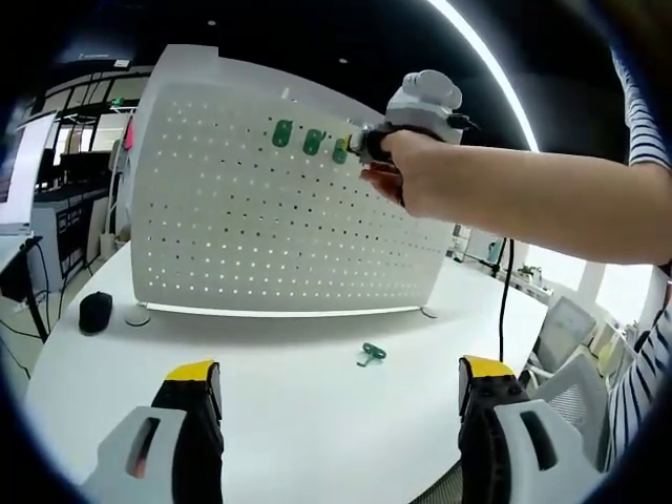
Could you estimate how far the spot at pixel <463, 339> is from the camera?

0.479 m.

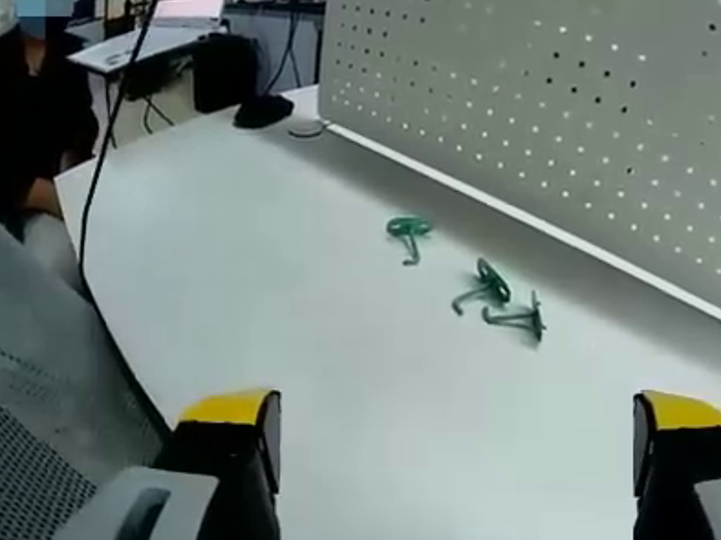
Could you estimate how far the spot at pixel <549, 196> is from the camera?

0.352 m.

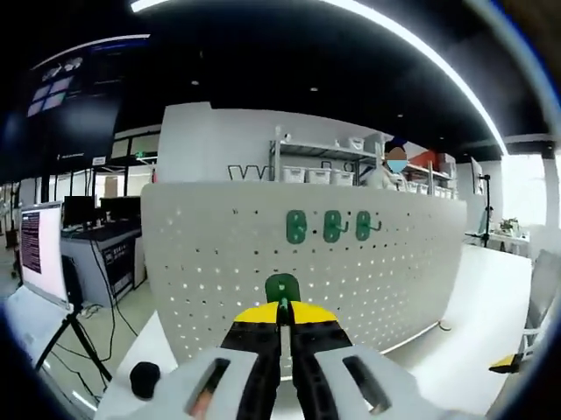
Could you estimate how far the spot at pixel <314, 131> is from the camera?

2.798 m.

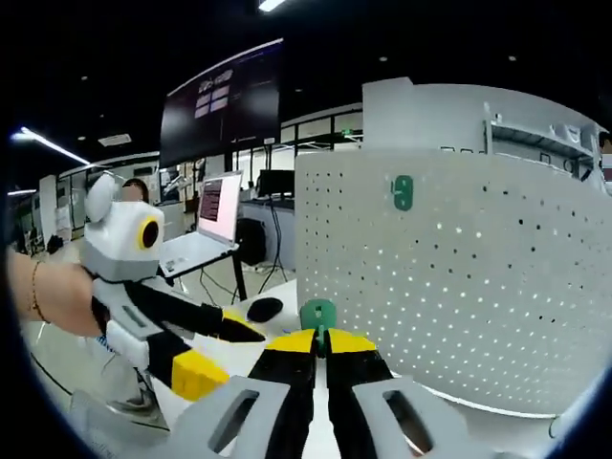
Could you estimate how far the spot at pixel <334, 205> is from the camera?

0.323 m.

